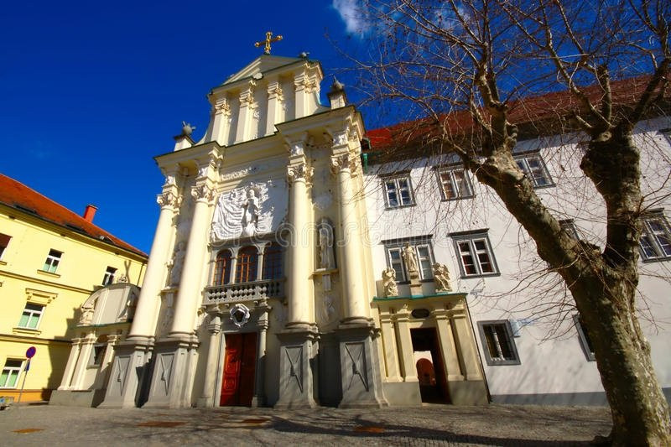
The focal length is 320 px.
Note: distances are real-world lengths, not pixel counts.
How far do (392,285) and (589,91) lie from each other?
25.6ft

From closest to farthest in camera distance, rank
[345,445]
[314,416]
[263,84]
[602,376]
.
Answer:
[602,376]
[345,445]
[314,416]
[263,84]

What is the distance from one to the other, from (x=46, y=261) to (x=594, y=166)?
987 inches

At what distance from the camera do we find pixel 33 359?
55.2ft

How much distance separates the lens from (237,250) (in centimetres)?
1404

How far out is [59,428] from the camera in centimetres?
673

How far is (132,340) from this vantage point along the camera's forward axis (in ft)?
40.5

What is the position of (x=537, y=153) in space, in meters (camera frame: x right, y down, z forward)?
(8.66, -3.02, 13.64)

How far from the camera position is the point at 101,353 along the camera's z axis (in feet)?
46.6

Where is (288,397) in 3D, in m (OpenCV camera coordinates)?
(-1.43, 5.36, 9.77)

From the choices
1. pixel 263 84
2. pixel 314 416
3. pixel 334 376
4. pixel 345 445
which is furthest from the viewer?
pixel 263 84

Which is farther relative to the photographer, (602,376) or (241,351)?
(241,351)

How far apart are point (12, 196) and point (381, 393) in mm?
23743

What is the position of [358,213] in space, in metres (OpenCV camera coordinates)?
(0.96, -0.42, 13.20)

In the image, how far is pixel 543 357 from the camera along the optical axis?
33.0ft

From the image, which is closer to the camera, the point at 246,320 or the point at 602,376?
the point at 602,376

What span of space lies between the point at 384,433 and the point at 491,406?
211 inches

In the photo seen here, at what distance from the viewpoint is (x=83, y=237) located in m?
20.4

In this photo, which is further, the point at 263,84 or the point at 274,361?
the point at 263,84

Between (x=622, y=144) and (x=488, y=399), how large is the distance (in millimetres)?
8447

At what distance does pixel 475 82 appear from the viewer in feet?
17.4

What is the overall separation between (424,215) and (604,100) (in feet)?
28.0

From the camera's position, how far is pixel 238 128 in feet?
56.3
